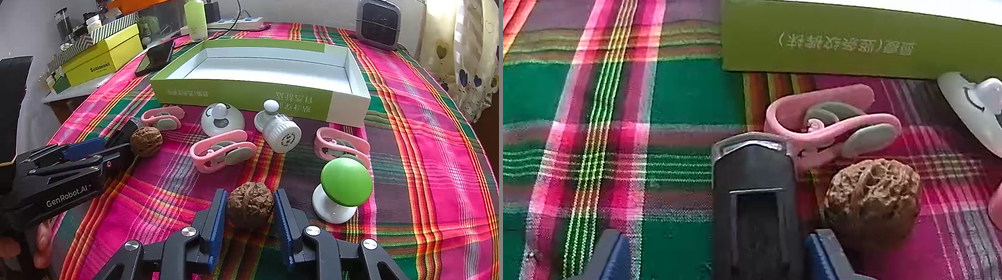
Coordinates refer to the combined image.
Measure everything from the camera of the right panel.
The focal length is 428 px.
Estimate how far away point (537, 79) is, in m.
0.176
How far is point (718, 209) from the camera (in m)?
0.118
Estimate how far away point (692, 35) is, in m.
0.197
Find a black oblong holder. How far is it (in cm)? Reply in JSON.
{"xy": [757, 250], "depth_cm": 10.8}
